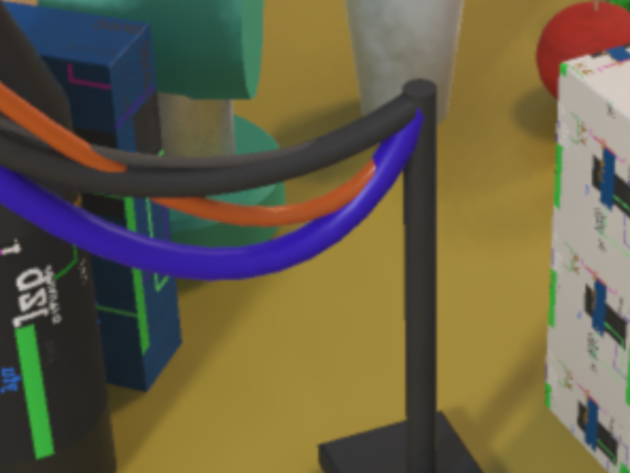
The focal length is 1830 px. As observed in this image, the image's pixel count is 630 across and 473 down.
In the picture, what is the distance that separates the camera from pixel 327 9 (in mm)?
1154

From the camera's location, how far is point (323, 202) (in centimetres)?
66.8

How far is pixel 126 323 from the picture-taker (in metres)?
0.831

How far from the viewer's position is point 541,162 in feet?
3.284

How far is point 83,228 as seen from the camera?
63.2cm

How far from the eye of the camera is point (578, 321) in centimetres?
78.3

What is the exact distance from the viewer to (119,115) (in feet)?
2.522

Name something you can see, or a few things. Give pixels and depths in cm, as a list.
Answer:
- cup [404, 20]: 97.9 cm

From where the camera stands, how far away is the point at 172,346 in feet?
2.857
